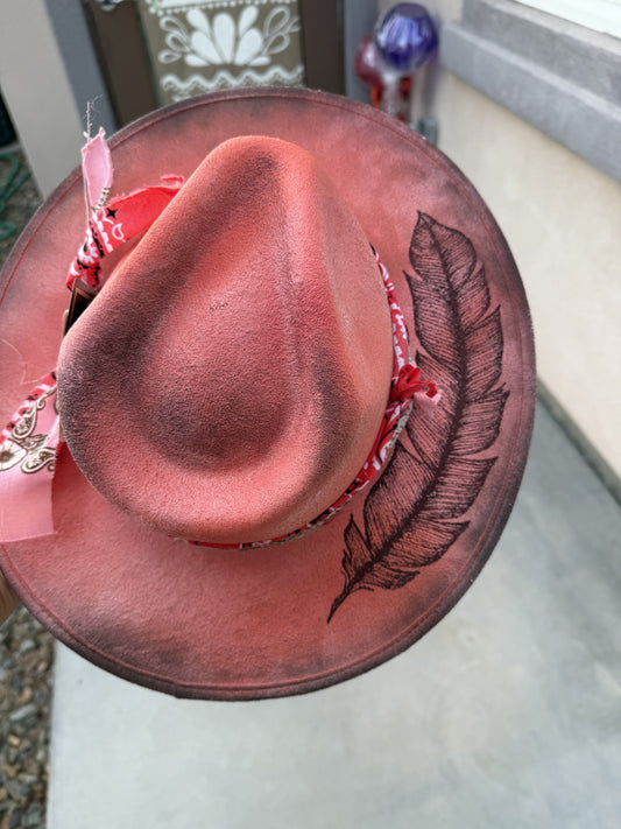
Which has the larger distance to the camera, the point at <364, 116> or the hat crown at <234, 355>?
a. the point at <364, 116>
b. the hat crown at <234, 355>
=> a
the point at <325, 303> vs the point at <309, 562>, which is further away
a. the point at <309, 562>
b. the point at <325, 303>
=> a
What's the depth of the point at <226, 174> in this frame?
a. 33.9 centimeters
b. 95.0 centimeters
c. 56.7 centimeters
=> a
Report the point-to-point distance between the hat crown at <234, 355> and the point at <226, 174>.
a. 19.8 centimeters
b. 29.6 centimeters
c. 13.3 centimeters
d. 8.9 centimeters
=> d
